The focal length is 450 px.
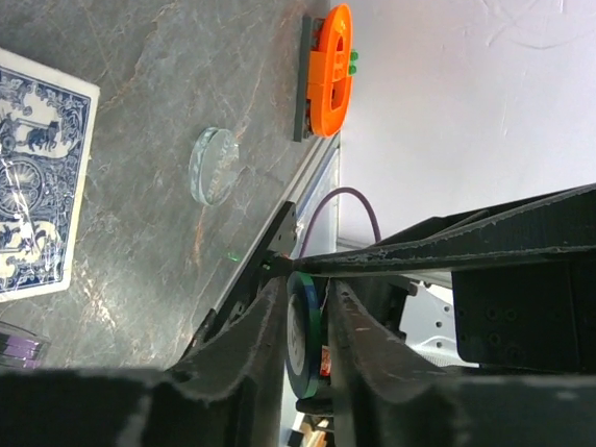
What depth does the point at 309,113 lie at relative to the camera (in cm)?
49.4

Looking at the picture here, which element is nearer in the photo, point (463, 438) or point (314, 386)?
point (463, 438)

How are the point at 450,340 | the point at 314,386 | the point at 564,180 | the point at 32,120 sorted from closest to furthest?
the point at 314,386 < the point at 32,120 < the point at 450,340 < the point at 564,180

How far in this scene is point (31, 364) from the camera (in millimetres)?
162

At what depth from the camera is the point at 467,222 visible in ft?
0.560

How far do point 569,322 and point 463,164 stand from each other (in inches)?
20.42

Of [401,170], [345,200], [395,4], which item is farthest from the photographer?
[345,200]

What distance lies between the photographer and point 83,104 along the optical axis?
0.614 feet

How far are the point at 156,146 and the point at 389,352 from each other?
22.4 cm

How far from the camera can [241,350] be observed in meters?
0.085

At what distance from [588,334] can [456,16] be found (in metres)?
0.462

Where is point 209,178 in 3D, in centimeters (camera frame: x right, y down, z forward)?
(-6.2, -3.2, 32.4)

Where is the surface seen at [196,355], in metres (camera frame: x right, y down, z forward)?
(-0.019, 0.024, 0.083)

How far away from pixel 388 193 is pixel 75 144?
0.580 meters

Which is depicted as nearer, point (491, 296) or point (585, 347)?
point (585, 347)

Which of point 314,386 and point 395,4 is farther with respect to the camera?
point 395,4

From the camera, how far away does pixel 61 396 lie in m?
0.033

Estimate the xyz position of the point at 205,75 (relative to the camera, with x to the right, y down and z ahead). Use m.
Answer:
(-0.061, -0.099, 0.303)

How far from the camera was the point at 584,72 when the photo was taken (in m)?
0.495

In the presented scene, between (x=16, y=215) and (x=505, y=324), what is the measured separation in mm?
187

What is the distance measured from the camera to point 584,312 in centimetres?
14.3

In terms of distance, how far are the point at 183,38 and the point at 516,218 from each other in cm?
22.3

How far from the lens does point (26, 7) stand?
17.5 cm
